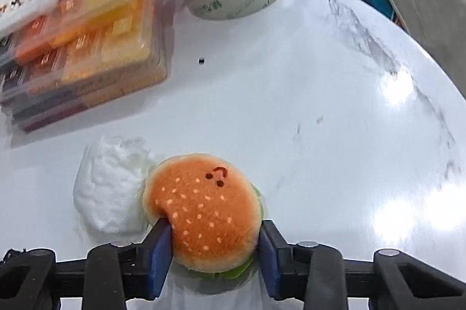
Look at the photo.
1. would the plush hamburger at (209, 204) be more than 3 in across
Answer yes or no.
no
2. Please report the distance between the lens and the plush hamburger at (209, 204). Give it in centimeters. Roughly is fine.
Its depth is about 13 cm.
